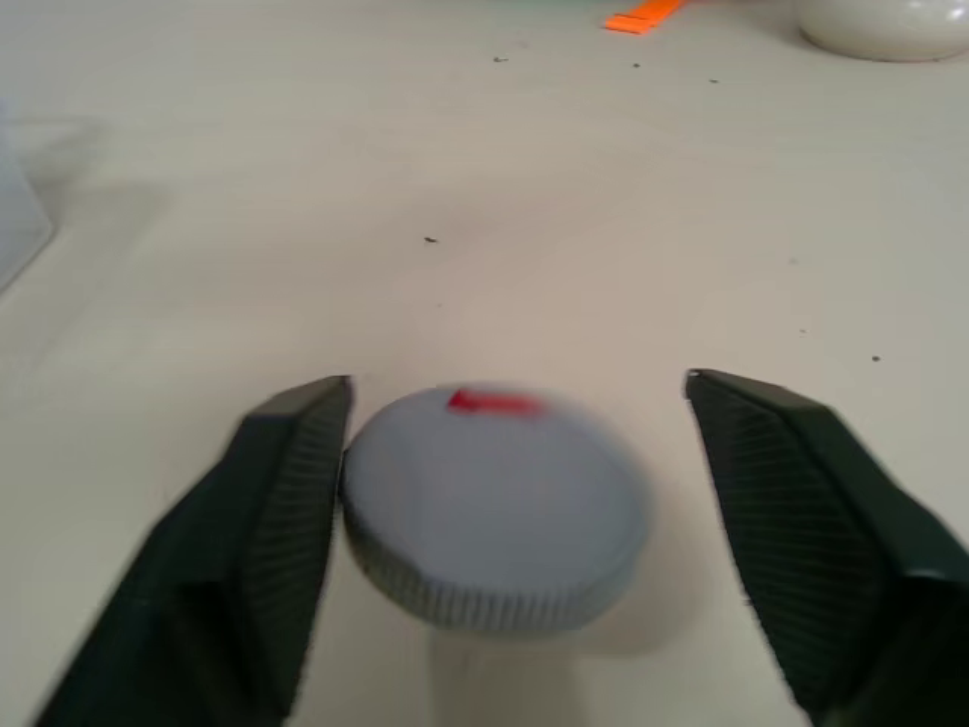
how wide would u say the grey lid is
About 0.04 metres.
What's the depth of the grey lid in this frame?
About 0.08 metres.
